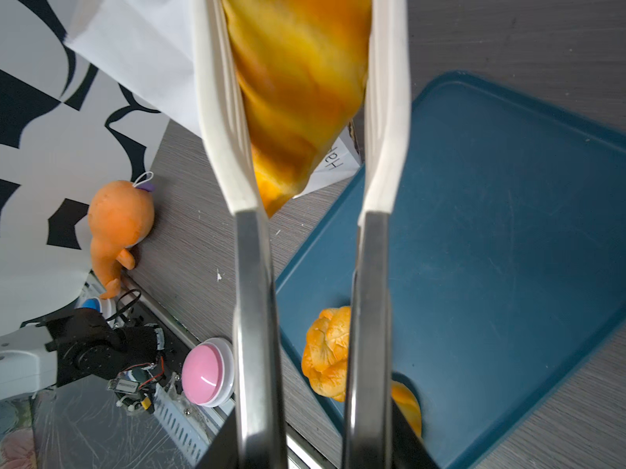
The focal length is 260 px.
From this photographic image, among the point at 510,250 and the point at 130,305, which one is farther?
the point at 130,305

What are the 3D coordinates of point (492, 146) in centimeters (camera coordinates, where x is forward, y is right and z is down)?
(27.7, 19.0, -8.7)

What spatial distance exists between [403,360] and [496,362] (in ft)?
0.273

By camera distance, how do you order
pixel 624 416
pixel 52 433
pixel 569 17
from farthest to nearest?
pixel 52 433
pixel 569 17
pixel 624 416

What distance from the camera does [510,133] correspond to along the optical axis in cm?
27.2

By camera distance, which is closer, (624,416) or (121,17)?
(121,17)

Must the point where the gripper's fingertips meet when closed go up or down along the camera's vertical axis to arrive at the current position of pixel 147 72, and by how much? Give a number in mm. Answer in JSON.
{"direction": "up", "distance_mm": 157}

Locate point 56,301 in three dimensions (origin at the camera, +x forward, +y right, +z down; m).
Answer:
(0.594, -0.573, 0.140)

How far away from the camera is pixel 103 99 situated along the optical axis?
55.7 cm

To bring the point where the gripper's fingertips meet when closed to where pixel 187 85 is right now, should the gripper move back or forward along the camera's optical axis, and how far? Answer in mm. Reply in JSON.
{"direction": "forward", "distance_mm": 107}

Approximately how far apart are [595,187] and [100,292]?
815mm

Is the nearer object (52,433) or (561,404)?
(561,404)

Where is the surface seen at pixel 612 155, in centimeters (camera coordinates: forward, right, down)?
(23.2, 26.6, -6.6)

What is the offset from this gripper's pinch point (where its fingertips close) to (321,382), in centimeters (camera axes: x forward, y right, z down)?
(16.7, 0.8, 8.7)

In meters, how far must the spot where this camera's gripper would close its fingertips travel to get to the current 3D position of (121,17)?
0.208

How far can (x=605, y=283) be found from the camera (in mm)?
217

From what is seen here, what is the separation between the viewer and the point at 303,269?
13.85 inches

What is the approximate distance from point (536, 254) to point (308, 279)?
0.240 m

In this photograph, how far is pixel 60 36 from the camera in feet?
1.595

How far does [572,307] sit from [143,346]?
0.539 metres

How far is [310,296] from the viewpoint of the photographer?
1.114 feet

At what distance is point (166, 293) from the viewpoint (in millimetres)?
485

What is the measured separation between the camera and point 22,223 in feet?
1.682

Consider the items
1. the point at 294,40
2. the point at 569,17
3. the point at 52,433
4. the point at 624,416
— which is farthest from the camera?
the point at 52,433

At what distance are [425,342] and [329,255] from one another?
0.463 feet

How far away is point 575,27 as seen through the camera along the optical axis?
27.0 cm

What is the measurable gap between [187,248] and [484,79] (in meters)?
0.497
